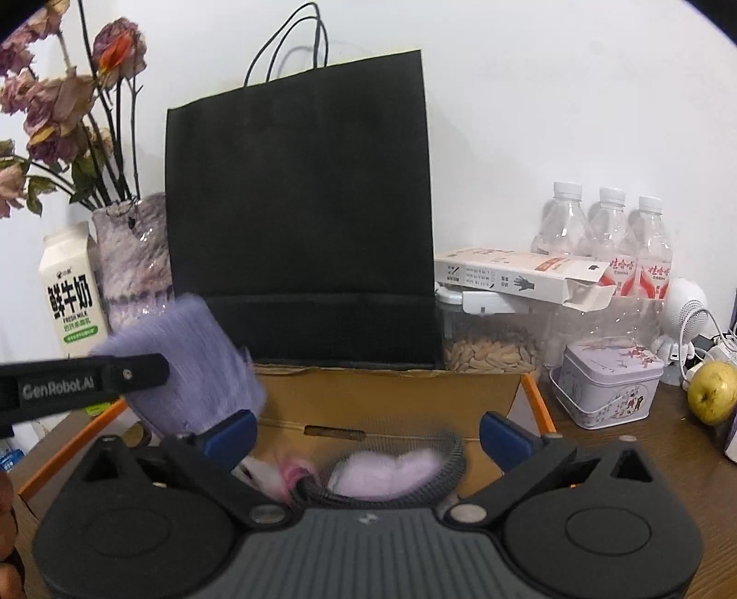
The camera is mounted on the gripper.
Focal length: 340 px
what is distance of point (353, 154) to the camera
Answer in centimetres. Round it. Tell me briefly.
Point (353, 154) appears at a camera distance of 23 cm.
camera to point (162, 537) distance pls
Answer in centimetres. Round it. Tell me briefly.
Along the camera's viewing axis, point (162, 537) is 4 cm out.
How much greater is the camera distance to point (253, 322) than to point (261, 104) (centimetres)? Round it. Tell me briefly.
Along the optical axis, point (253, 322) is offset behind point (261, 104) by 7 cm.
Note to self: check how much farther point (231, 211) is from the camera than point (556, 288). Answer in centimetres. Round it. Tell me briefly.
Taking point (556, 288) as the reference, point (231, 211) is farther away by 5 cm.
